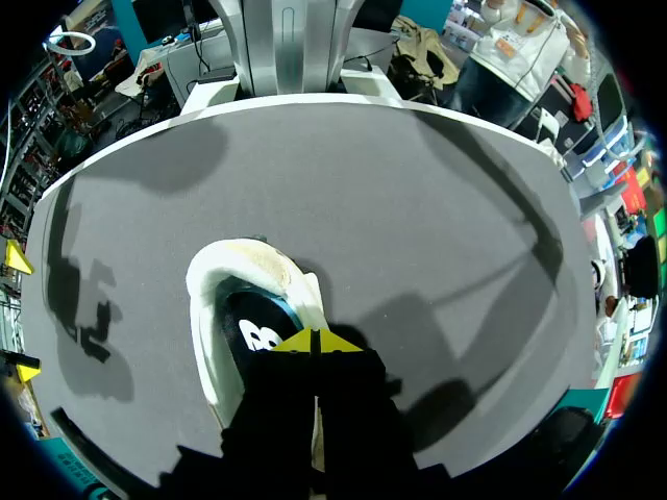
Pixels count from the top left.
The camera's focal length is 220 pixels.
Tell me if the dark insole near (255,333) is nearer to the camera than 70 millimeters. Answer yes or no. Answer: No.
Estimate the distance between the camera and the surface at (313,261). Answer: 209 millimeters.
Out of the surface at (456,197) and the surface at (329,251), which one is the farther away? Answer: The surface at (456,197).
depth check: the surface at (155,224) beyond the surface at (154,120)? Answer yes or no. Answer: No.
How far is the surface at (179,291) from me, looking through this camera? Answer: 188 millimeters.
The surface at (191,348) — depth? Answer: 172 millimeters.
